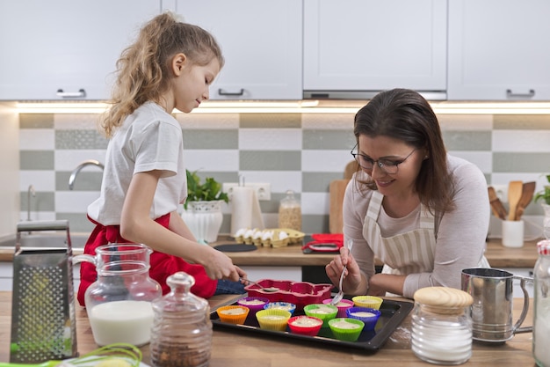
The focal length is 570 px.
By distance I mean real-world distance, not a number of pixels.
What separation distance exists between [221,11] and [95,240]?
4.74ft

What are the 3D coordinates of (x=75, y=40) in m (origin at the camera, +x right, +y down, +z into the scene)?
(-0.91, -0.65, 2.60)

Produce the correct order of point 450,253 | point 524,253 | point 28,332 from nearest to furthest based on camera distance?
point 28,332 < point 450,253 < point 524,253

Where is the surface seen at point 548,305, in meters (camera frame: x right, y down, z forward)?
(0.45, 0.20, 0.95)

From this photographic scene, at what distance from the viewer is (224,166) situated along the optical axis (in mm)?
2977

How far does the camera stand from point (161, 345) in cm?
93

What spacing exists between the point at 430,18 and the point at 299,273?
4.12 ft

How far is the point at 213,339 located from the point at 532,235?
2.21 meters

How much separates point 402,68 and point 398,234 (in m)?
1.08

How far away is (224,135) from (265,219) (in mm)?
488

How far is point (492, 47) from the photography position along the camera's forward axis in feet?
8.23

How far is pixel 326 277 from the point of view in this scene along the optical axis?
2.37 meters

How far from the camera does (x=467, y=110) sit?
112 inches

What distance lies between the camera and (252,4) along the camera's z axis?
255 cm

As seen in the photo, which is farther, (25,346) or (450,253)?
(450,253)

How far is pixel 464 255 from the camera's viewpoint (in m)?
1.56

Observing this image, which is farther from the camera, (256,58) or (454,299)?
(256,58)

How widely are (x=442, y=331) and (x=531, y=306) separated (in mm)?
492

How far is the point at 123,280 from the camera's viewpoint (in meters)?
1.05

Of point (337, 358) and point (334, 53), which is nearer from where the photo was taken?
point (337, 358)

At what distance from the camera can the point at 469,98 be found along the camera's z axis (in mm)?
2512

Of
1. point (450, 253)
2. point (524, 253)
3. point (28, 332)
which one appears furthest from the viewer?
point (524, 253)

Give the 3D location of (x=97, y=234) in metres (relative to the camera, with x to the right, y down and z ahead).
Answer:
(-0.46, 0.13, 1.48)
